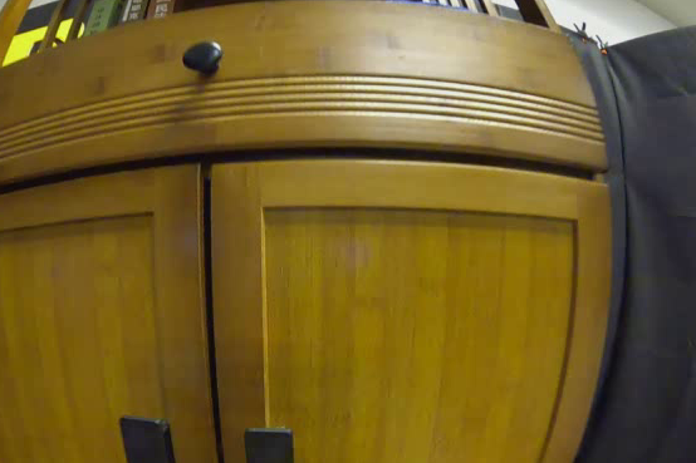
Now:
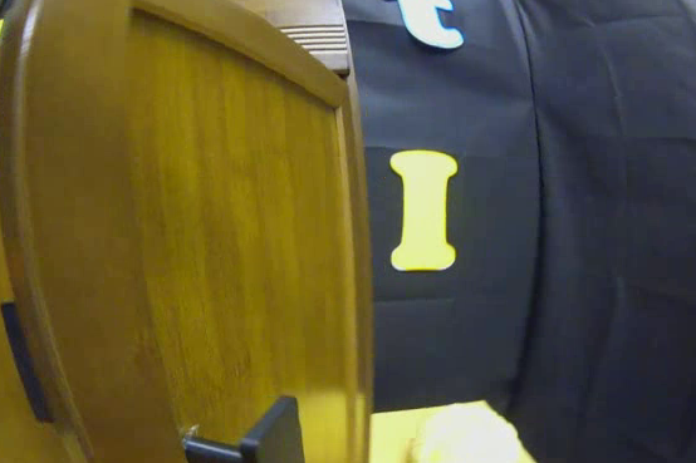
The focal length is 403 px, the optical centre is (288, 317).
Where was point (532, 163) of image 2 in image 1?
[619, 242]
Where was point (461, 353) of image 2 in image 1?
hidden
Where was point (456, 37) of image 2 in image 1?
hidden
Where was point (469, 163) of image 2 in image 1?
hidden
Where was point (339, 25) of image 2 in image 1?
[591, 110]
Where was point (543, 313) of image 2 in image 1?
[614, 394]
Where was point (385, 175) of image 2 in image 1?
hidden
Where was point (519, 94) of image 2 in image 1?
[612, 167]
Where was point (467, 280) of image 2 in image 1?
hidden
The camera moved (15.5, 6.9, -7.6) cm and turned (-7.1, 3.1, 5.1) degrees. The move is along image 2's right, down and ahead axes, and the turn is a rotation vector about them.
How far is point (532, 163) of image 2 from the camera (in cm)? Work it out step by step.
In image 1: (619, 242)
Lens distortion: too large to triangulate
Estimated depth ≈ 88.0 cm
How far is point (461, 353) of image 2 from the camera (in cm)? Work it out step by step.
In image 1: hidden, so can't triangulate
Estimated depth ≈ 104.7 cm
